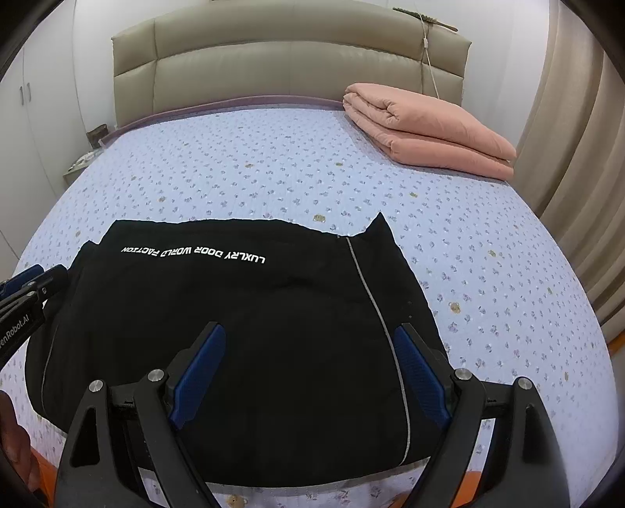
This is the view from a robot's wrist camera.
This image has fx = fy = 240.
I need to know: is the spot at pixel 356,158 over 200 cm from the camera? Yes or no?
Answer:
No
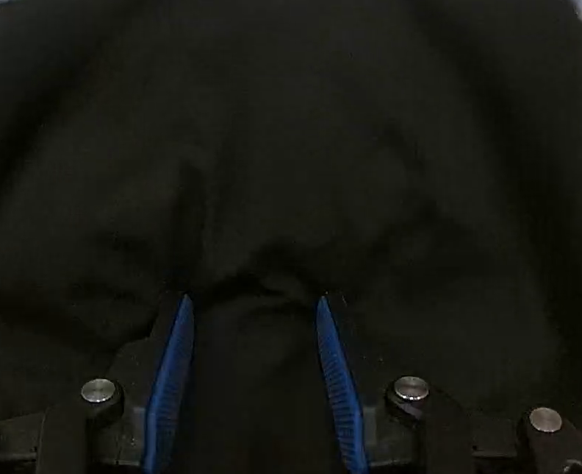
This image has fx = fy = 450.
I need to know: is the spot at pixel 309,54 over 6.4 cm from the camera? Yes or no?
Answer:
Yes
